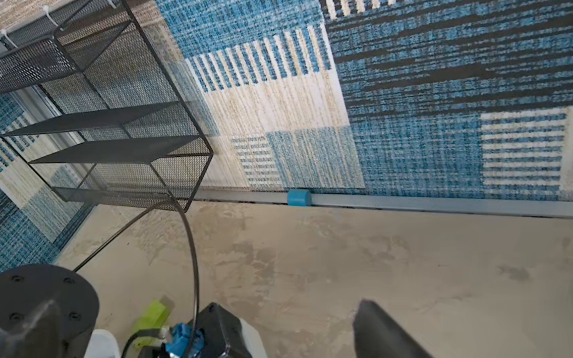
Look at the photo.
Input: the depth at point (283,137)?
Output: 54.0 cm
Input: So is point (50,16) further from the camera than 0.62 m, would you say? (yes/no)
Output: No
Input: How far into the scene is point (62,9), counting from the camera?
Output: 42.2 cm
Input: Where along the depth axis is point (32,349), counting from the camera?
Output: 7.5 cm
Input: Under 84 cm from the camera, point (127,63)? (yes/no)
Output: Yes
